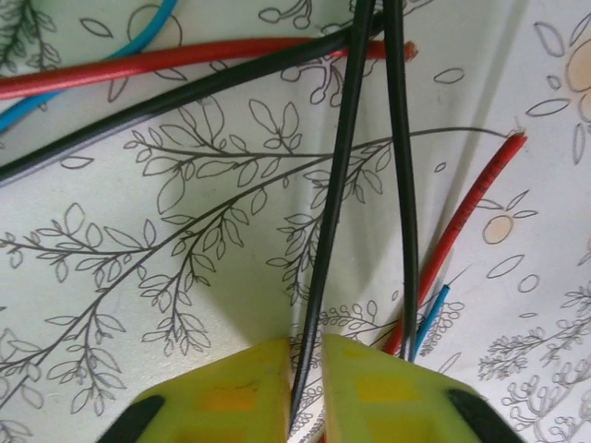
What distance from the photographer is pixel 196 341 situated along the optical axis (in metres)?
0.09

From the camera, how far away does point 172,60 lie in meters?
0.06

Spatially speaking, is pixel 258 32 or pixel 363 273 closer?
pixel 258 32

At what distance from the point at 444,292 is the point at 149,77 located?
0.09 m

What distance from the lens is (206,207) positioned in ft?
0.25

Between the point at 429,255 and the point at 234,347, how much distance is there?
2.13 inches

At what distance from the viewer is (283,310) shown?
0.288 feet

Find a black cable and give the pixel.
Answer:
(334, 212)

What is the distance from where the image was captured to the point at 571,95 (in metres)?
0.08

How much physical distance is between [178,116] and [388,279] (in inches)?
2.42

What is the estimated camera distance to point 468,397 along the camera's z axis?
62mm

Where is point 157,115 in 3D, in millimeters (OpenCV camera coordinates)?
(-26, -20, 67)

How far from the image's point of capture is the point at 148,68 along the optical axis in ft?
0.21

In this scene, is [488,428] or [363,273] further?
[363,273]

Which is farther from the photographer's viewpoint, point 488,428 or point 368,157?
point 368,157

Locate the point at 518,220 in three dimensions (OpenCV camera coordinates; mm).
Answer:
(57, -1, 93)

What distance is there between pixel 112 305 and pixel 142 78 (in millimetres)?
48

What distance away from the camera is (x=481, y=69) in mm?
77
